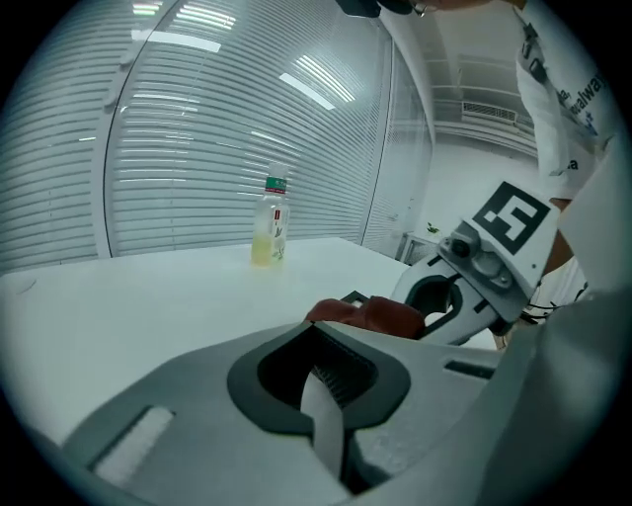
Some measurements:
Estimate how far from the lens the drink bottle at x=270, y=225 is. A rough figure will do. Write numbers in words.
Twenty-eight centimetres.

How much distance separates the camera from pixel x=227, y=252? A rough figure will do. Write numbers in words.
Thirty-three centimetres.

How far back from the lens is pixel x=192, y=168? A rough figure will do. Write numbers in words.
Twenty-six centimetres.

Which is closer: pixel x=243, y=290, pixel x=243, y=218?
Pixel x=243, y=290.

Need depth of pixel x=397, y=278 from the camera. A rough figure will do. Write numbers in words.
Thirty-seven centimetres.

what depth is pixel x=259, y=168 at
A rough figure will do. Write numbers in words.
Thirty-seven centimetres.

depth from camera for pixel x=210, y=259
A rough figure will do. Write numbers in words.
Twenty-eight centimetres.

